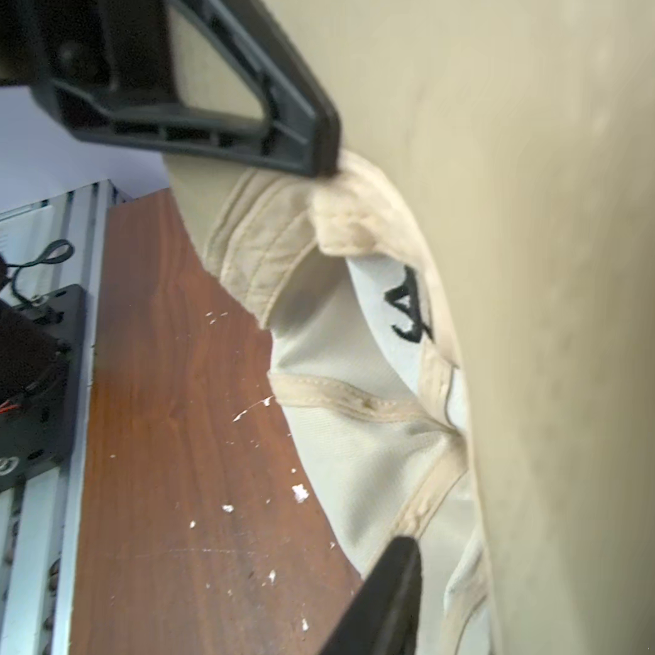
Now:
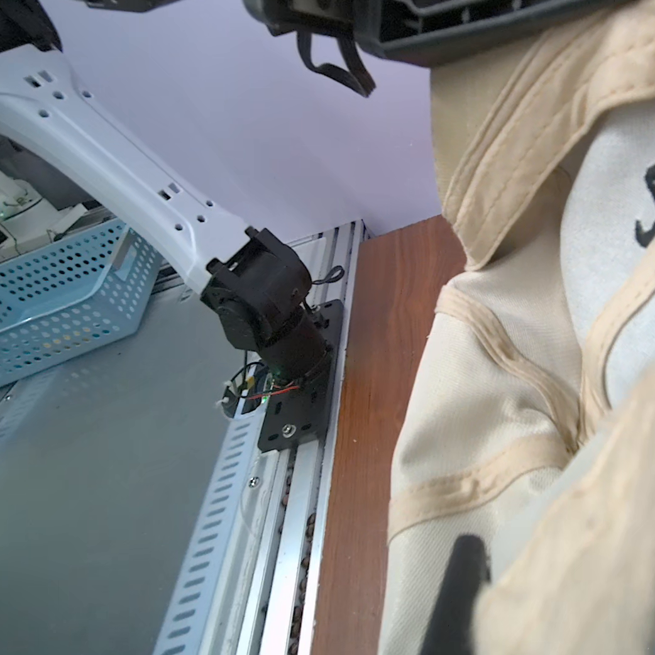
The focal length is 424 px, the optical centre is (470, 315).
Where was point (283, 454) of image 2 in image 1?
[3, 497]
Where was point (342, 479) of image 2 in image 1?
[96, 507]
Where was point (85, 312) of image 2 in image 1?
out of view
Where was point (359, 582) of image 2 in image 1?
[128, 620]
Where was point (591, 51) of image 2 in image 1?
moved
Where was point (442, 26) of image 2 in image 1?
moved
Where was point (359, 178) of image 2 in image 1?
hidden
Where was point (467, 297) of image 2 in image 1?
moved
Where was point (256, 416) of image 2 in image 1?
out of view
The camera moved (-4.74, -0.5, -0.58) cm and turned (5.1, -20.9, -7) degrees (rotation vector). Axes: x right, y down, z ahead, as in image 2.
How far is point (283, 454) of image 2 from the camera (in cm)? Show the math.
In image 1: (3, 497)
Lens distortion: small, but non-square pixels can throw off triangulation
Depth ≈ 43.0 cm
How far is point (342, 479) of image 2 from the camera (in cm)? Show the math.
In image 1: (96, 507)
Lens distortion: small, but non-square pixels can throw off triangulation
Depth ≈ 38.6 cm
